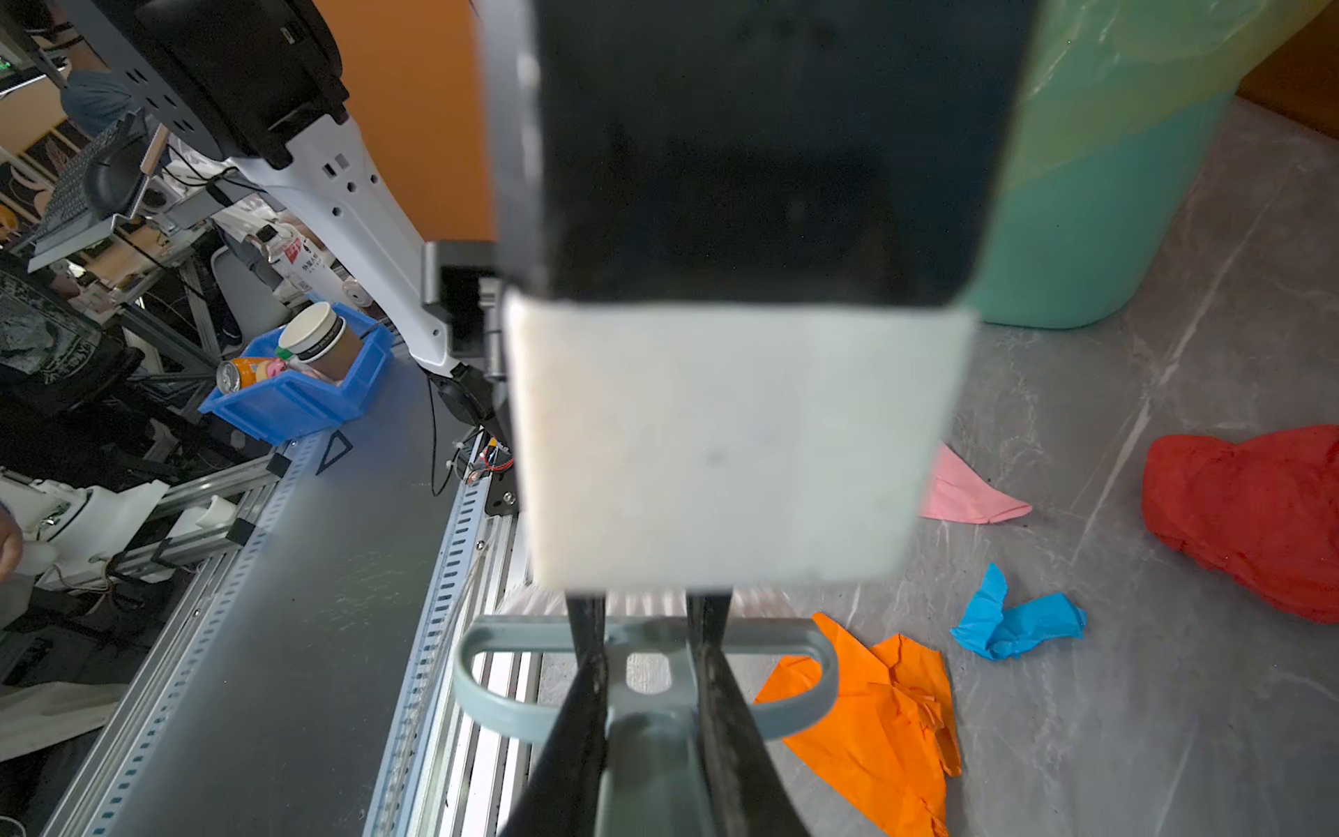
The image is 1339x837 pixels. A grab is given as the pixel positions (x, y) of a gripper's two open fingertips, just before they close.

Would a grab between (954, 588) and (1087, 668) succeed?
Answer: Yes

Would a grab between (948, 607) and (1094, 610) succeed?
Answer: No

